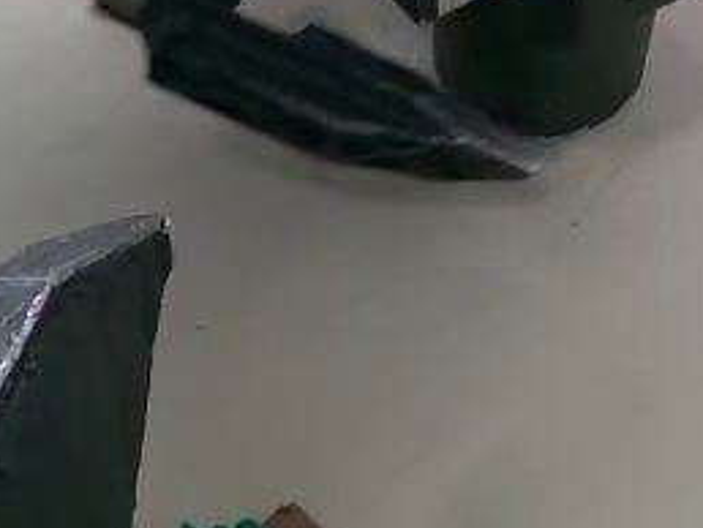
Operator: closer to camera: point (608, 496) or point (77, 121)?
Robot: point (608, 496)
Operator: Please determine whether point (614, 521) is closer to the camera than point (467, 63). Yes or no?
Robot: yes
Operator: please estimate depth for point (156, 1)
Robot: around 18.8 cm
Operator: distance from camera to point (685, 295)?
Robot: around 19.6 cm
